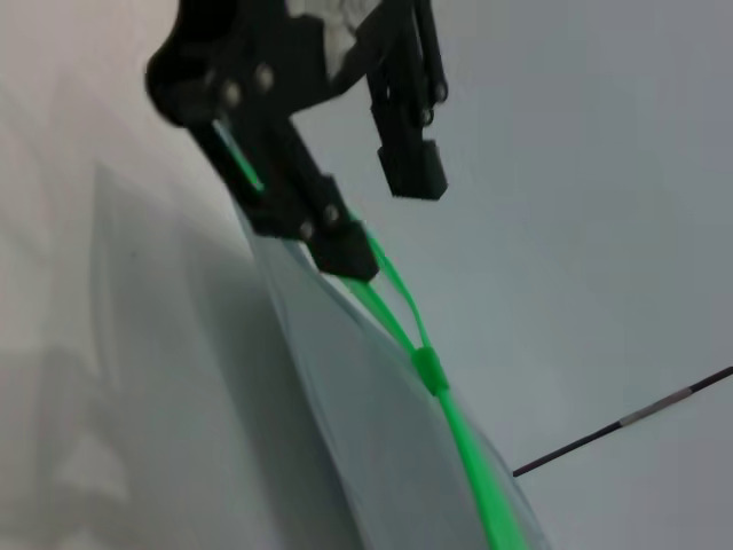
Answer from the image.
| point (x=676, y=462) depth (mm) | 415 |
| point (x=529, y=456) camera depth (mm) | 464 |
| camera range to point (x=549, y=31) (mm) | 480 |
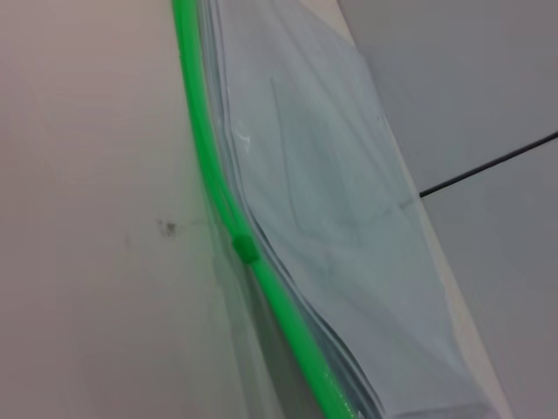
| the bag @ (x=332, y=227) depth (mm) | 301 |
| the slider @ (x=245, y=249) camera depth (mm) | 222 |
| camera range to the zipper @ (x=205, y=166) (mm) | 231 |
